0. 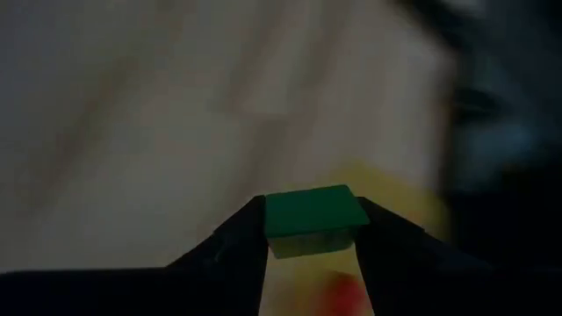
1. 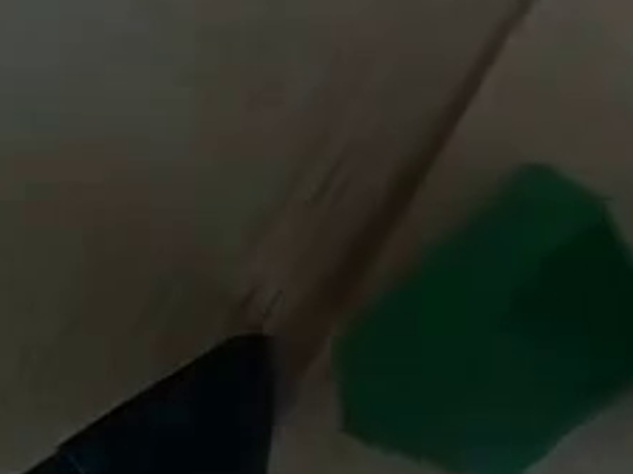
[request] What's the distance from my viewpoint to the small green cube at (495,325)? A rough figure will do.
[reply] Around 11 cm.
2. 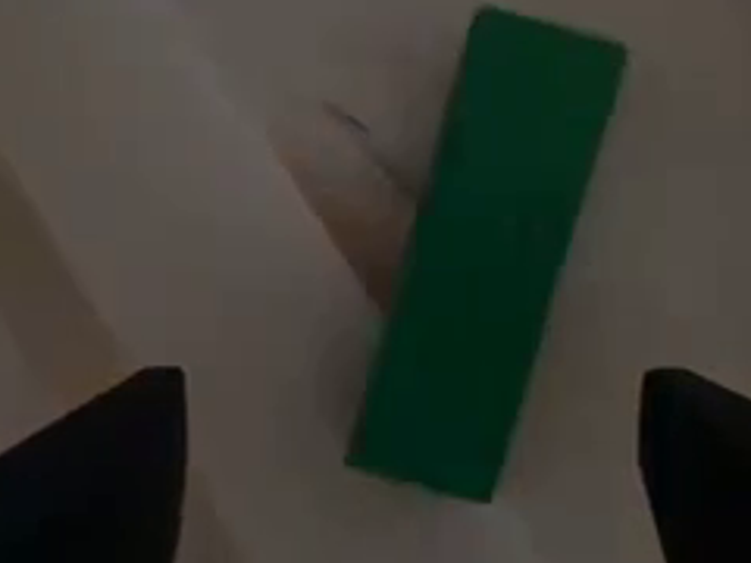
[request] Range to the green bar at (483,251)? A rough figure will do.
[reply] Around 16 cm.
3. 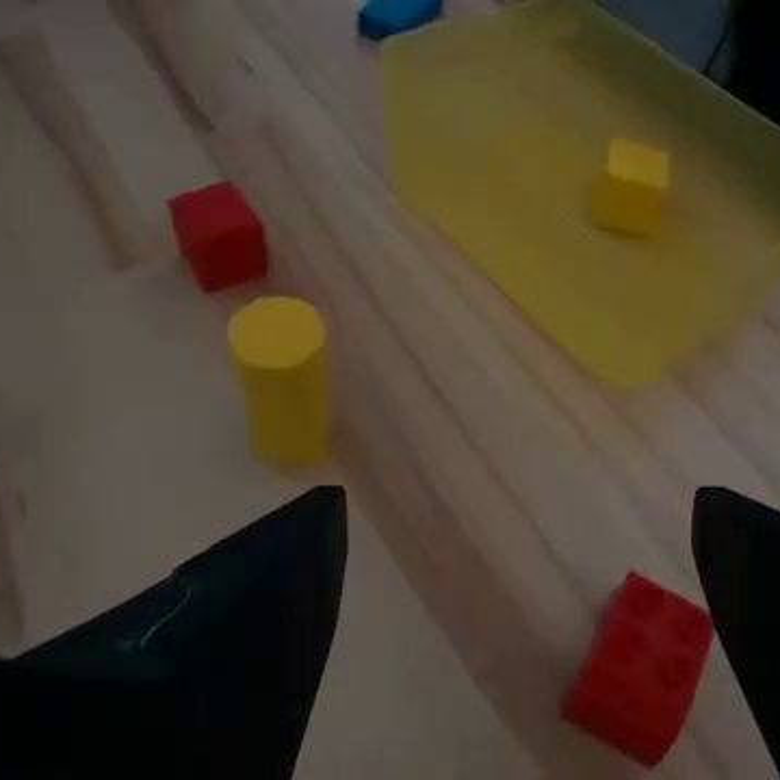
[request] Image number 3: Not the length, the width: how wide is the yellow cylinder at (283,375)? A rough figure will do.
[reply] Around 3 cm.
